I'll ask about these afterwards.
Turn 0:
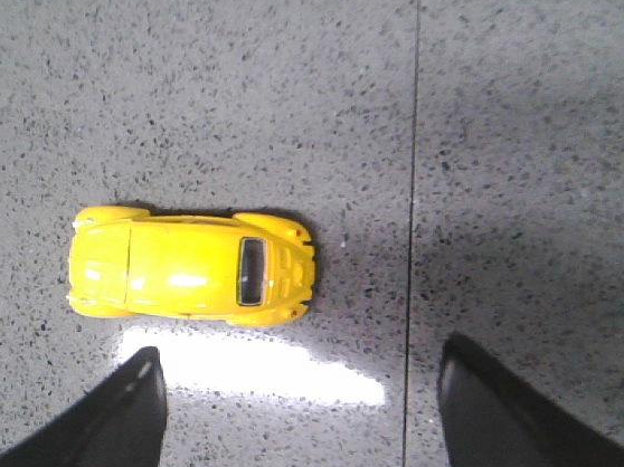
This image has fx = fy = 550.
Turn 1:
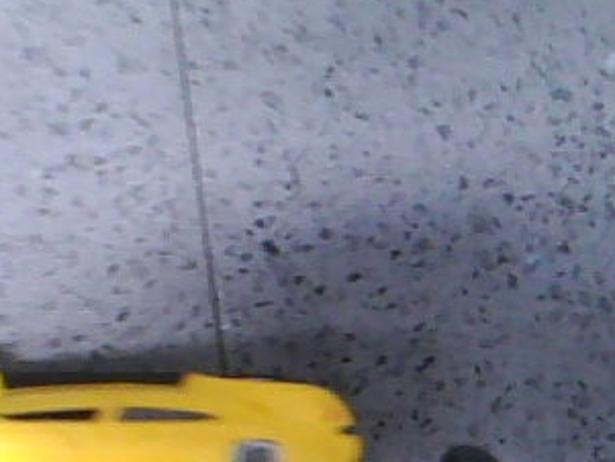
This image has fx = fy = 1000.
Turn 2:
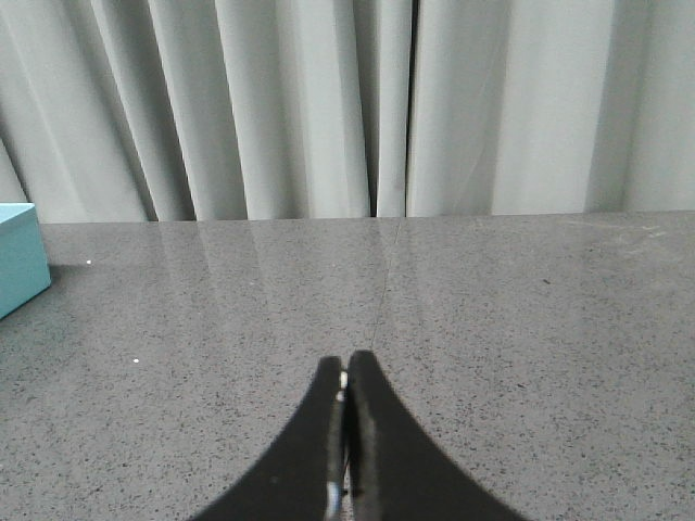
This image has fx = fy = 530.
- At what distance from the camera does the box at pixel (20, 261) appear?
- ~60.3 centimetres
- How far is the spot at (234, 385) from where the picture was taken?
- ~45.0 centimetres
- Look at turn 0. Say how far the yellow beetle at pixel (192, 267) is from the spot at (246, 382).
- ~6.4 centimetres
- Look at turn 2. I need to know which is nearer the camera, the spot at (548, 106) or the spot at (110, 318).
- The spot at (110, 318)
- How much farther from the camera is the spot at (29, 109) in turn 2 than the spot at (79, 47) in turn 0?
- 53.7 centimetres
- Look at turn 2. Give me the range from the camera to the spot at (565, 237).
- ~64.9 centimetres
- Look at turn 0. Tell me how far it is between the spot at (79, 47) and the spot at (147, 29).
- ~3.4 centimetres
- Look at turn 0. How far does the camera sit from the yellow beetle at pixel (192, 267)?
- ~20.7 centimetres
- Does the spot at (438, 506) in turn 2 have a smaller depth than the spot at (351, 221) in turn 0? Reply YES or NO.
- YES
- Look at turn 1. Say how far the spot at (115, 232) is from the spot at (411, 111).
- ~6.8 centimetres
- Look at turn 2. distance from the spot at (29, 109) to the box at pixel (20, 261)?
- ~30.9 centimetres
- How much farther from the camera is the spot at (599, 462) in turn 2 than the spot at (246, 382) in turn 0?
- 10.6 centimetres
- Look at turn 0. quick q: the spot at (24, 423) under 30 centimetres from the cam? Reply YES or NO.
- YES
